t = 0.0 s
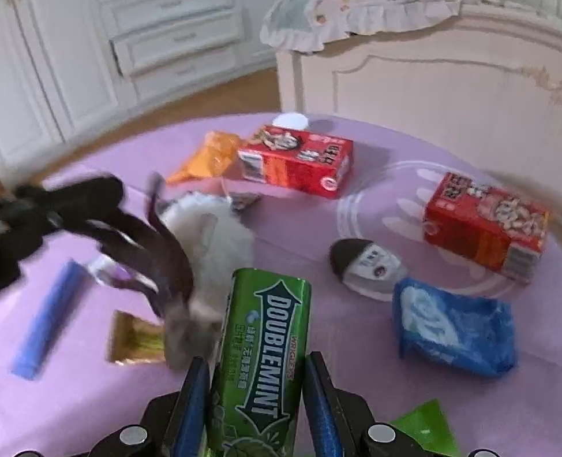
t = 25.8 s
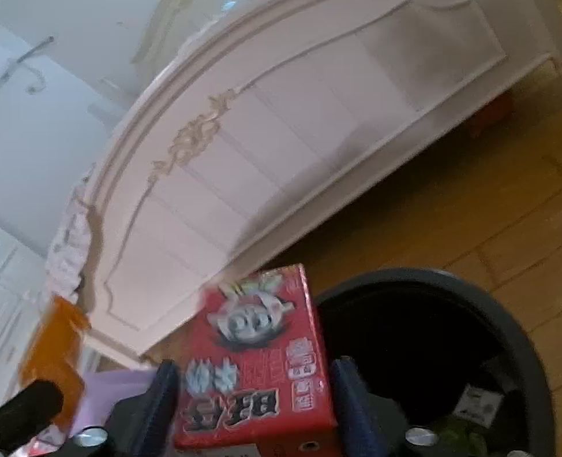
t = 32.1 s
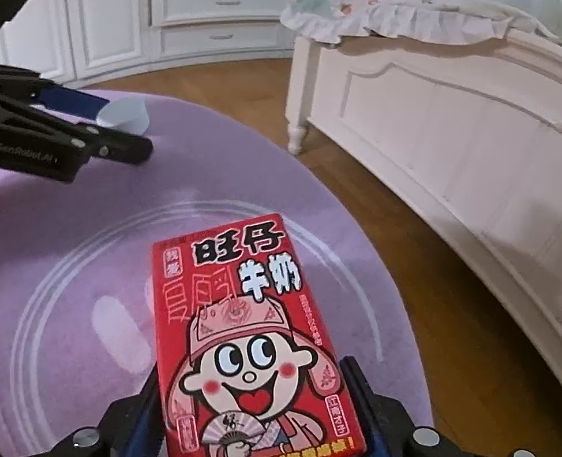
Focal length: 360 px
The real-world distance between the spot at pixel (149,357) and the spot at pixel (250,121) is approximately 1.4 m.
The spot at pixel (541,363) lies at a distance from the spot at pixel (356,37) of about 1.0 m.
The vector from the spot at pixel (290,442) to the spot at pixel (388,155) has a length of 1.0 m.
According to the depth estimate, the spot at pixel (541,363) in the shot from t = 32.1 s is 0.8 m from the camera.
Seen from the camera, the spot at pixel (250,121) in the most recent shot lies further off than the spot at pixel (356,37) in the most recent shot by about 0.6 m.
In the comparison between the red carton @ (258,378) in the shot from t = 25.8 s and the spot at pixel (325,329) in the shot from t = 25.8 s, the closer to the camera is the red carton @ (258,378) in the shot from t = 25.8 s.
